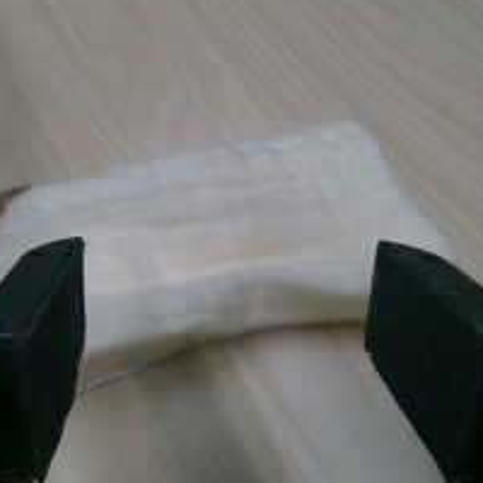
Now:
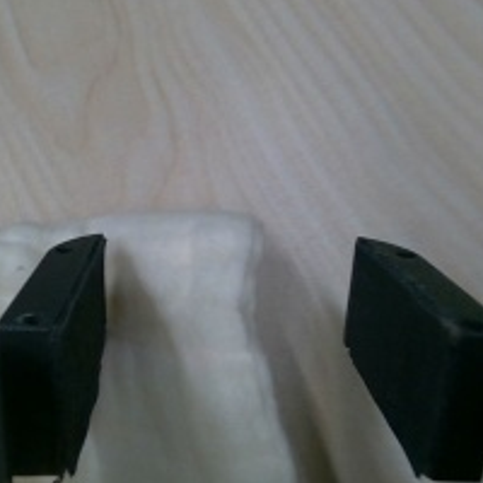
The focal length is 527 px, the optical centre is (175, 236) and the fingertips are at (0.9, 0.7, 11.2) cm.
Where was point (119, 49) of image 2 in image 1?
[147, 44]
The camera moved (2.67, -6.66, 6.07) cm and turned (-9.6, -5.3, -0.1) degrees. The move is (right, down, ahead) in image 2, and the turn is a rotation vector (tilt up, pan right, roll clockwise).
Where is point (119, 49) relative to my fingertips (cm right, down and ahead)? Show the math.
Match in image 1: (147, 44)
Lens distortion: small
Without the rotation = (147, 44) rotated by (9.6, 5.3, 0.1) degrees = (196, -63)
Parallax in y = -63 - 49 = -112 px
Pixels from centre = -63 - 236 = -299 px
Depth = (focal length * move down - pixels from centre * move ahead) / parallax = (527 * (-6.66) - (-299) * 6.07) / (-112) = (-3509.82 - (-1814.93)) / (-112) = -1694.89 / (-112) = 15.1 cm
Right of the camera = (x - centre x) * depth / focal length = (119 - 175) * 15.1 / 527 = -1.6 cm
Down from the camera = (y - centre y) * depth / focal length = (49 - 236) * 15.1 / 527 = -5.4 cm
Offset = (right, down, depth) - fingertips = (-1.6, -5.4, 15.1) - (0.9, 0.7, 11.2) = (-2.5, -6.1, 3.9) cm
Between the fingers? no
